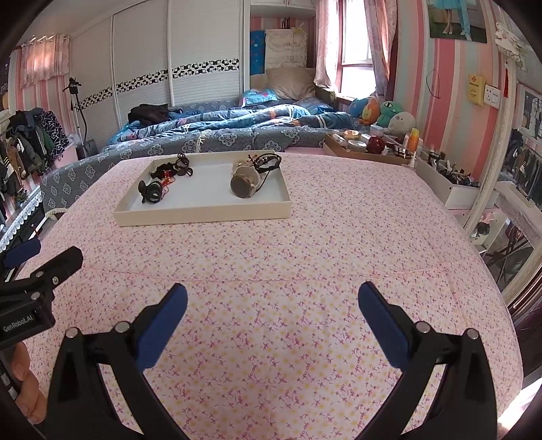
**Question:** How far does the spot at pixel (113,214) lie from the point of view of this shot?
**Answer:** 30.4 cm

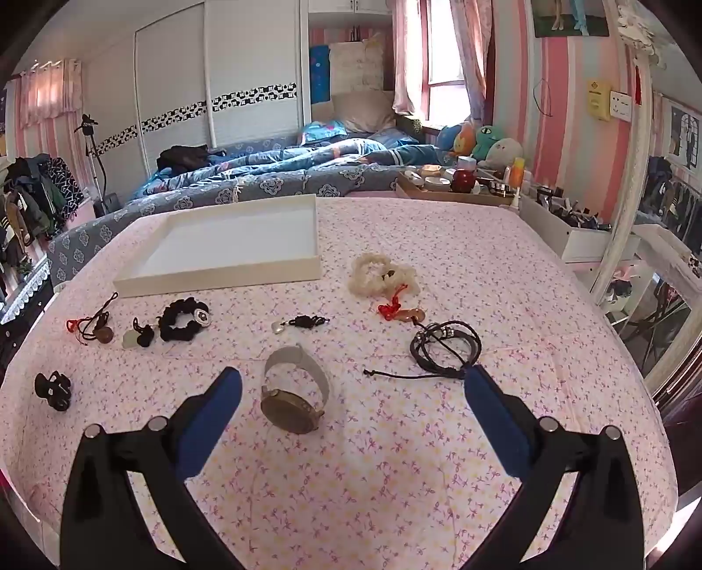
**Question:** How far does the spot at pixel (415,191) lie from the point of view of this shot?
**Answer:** 70.4 cm

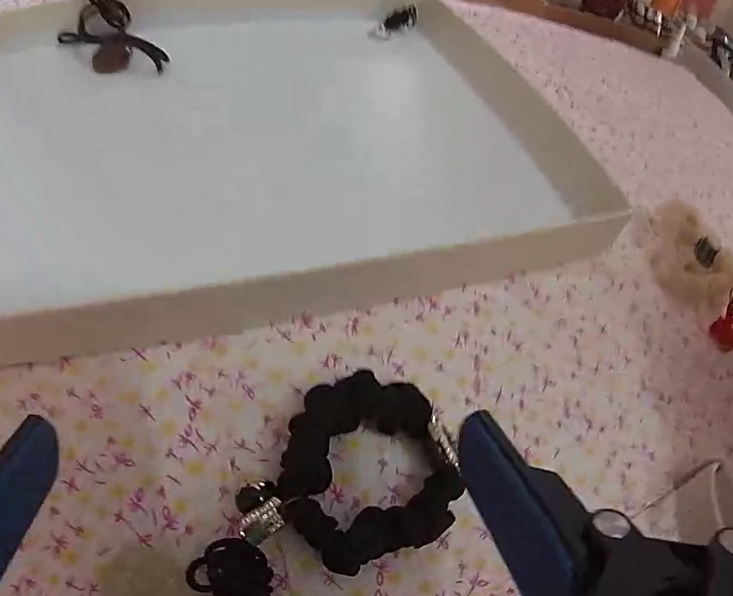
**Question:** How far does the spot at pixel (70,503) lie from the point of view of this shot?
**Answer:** 13.2 cm

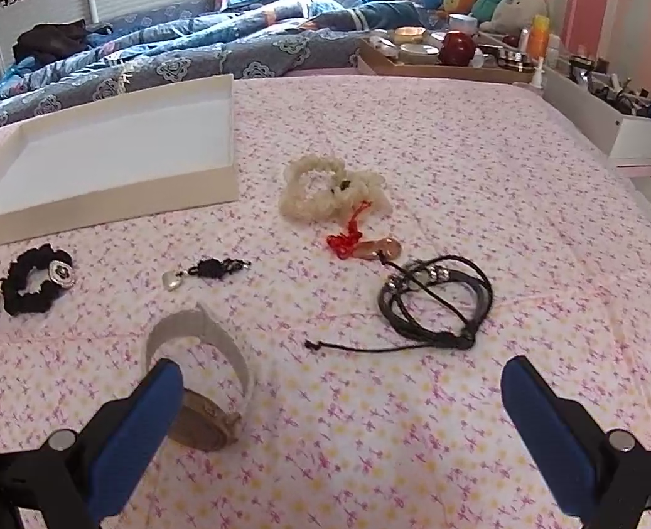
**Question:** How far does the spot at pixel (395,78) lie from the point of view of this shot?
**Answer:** 51.3 cm

